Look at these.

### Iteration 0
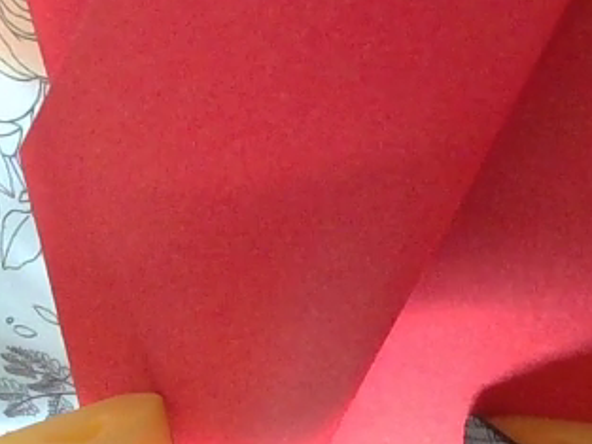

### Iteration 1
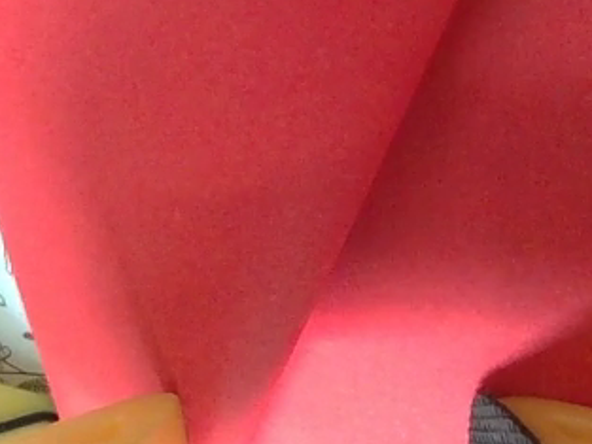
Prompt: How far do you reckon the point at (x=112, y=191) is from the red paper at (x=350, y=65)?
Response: approximately 3.7cm

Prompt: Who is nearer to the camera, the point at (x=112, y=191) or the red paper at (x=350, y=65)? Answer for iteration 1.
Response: the red paper at (x=350, y=65)

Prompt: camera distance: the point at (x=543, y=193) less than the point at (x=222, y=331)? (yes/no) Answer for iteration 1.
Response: yes

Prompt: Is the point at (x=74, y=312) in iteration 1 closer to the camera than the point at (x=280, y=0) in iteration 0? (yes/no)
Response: no

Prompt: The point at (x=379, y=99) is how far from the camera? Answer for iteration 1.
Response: approximately 7.4cm

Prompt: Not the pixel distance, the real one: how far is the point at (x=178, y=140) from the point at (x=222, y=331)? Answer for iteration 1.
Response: approximately 2.7cm

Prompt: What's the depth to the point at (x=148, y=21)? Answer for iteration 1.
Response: approximately 7.8cm

